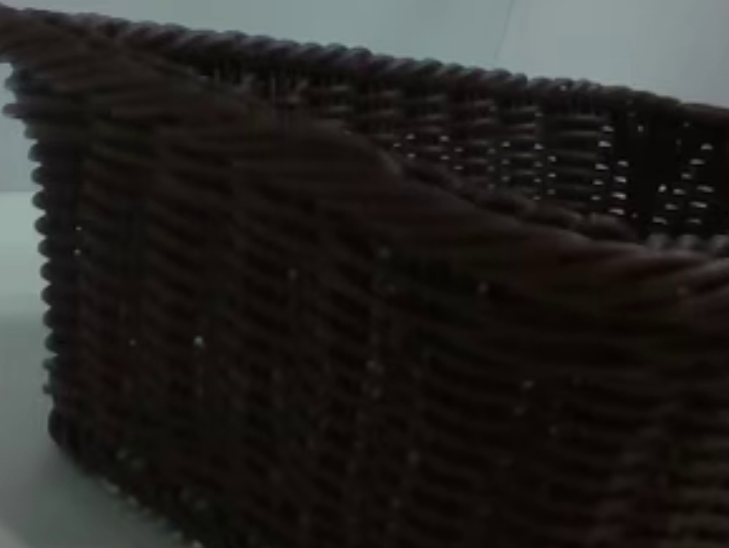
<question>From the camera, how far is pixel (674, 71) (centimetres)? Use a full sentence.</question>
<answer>Pixel (674, 71) has a depth from the camera of 115.0 centimeters.</answer>
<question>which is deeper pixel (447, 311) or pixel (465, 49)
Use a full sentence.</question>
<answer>Comparing pixel (465, 49) and pixel (447, 311), the more distant object is pixel (465, 49).</answer>
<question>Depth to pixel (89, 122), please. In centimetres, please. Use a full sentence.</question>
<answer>The z-distance from the camera to pixel (89, 122) is 44.6 centimeters.</answer>
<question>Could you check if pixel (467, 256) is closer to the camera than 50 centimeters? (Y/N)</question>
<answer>Y.</answer>
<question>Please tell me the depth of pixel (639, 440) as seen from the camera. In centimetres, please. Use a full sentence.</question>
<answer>From where the picture was taken, pixel (639, 440) is about 38.6 centimeters away.</answer>
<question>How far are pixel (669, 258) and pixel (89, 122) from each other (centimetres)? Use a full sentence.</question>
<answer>The Euclidean distance from pixel (669, 258) to pixel (89, 122) measures 18.3 centimeters.</answer>
